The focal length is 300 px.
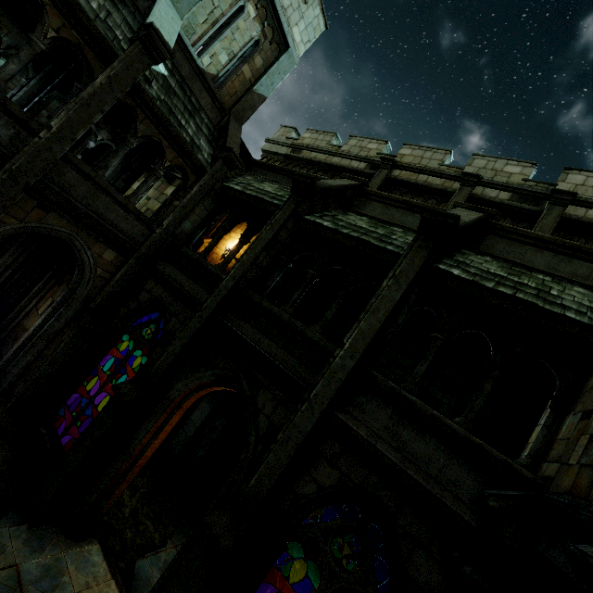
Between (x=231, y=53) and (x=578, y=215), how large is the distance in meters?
12.2

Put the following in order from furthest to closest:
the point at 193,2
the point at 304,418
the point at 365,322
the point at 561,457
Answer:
the point at 193,2 > the point at 365,322 > the point at 304,418 > the point at 561,457

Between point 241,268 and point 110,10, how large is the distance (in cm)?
628

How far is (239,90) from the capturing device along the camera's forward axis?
10.4 metres

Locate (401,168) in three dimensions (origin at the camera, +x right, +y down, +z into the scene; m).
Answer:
(4.54, -5.54, 12.80)

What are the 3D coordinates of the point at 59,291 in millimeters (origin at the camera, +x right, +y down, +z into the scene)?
(-7841, -169, 9820)

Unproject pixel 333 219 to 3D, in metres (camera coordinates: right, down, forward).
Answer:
(0.97, -2.04, 7.82)

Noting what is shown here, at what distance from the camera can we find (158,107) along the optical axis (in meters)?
7.57

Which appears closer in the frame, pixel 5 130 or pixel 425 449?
pixel 425 449

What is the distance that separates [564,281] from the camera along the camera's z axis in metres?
5.84

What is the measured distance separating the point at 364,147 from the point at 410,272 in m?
11.1

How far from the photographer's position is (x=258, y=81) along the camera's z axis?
1046 cm

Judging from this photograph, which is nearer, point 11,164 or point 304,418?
point 304,418

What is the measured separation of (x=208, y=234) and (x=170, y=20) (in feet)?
30.4

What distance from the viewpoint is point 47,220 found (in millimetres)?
7043

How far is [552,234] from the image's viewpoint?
373 inches

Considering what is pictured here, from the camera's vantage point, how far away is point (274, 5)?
9.79 meters

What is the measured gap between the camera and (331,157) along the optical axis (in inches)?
587

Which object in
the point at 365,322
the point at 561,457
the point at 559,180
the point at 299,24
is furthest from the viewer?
the point at 299,24

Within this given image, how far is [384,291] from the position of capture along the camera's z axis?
18.3ft

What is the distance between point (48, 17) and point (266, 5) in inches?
271

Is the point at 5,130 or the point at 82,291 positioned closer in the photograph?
the point at 5,130

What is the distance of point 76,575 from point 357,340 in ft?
22.8
